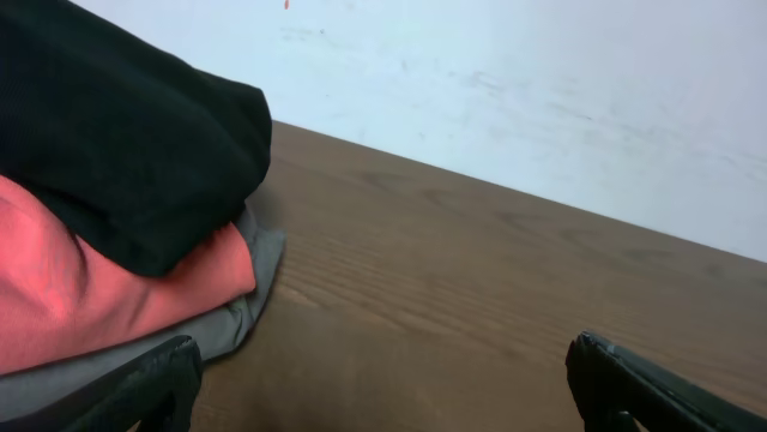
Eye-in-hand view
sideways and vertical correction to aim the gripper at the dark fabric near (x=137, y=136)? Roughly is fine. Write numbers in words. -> Four inches to the left / one inch up.
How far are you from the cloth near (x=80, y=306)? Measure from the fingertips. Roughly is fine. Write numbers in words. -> Six inches.
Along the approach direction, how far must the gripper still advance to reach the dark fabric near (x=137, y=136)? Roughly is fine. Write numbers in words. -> Four inches.
